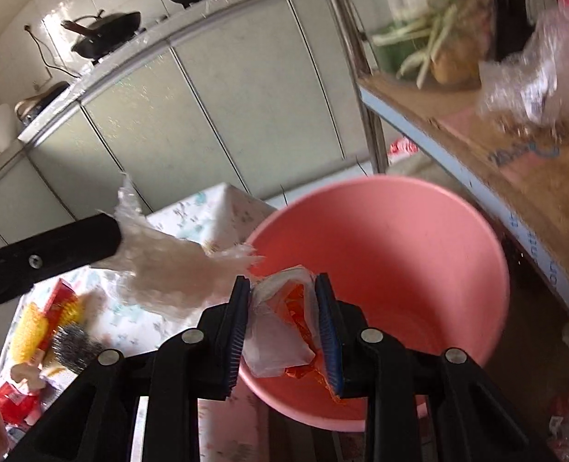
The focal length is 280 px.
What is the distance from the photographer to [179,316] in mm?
135

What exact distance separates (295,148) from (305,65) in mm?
302

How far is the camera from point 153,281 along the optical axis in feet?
0.390

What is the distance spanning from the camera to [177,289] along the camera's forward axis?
127 mm

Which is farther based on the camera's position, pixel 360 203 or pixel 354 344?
pixel 360 203

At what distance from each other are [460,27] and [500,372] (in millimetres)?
456

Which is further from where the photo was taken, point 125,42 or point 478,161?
point 125,42

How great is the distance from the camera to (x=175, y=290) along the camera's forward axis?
127 millimetres

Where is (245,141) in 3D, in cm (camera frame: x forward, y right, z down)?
(94.1, -13.4, -30.7)

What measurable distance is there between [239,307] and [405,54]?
1.132ft

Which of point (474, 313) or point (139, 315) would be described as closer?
point (474, 313)

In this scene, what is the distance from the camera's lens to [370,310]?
0.364m

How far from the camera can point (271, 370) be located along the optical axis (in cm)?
12.1

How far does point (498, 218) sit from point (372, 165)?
0.372 meters

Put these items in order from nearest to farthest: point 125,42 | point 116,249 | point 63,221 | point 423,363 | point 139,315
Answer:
1. point 423,363
2. point 116,249
3. point 139,315
4. point 125,42
5. point 63,221

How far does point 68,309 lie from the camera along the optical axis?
27.7 cm

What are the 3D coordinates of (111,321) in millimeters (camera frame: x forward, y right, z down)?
(272, -197, 107)

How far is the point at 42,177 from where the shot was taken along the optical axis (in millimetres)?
854

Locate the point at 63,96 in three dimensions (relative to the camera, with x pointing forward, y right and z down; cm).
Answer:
(68.2, -77.2, -44.8)

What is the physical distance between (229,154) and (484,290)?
0.919 metres

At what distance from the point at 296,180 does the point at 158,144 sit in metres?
0.531

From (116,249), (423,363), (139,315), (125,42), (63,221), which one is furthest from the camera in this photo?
(63,221)

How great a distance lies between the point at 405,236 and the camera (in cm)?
28.2
